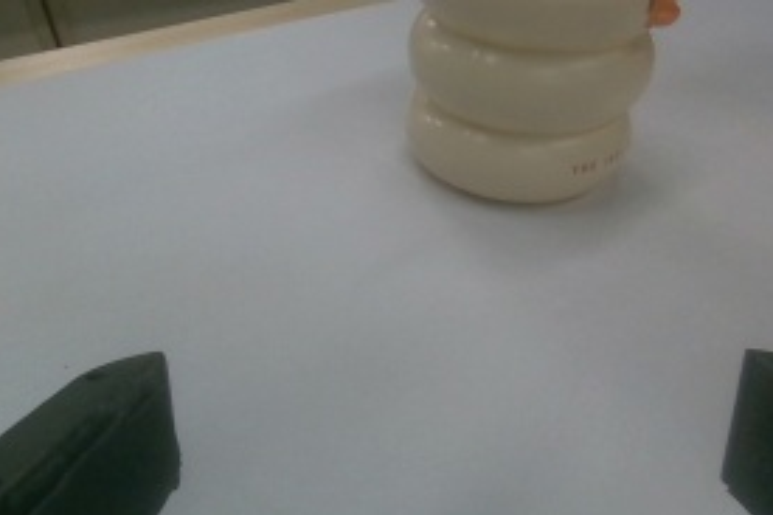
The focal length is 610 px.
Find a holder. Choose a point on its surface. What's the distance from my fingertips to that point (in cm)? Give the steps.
Where the fingertips would meet: pixel (443, 378), depth ≈ 11.4 cm
Holder: pixel (527, 97), depth ≈ 22.9 cm
Ahead = object depth - fingertip depth = 22.9 - 11.4 = 11.5 cm
Right of the fingertips ≈ 4.1 cm
Down from the fingertips ≈ -9.8 cm
Straight-line distance = sqrt(ahead^2 + right^2 + down^2) = sqrt(11.5^2 + 4.1^2 + (-9.8)^2) = 15.7 cm
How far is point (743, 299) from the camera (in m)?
0.228
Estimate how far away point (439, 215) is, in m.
0.261
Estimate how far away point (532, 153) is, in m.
0.245
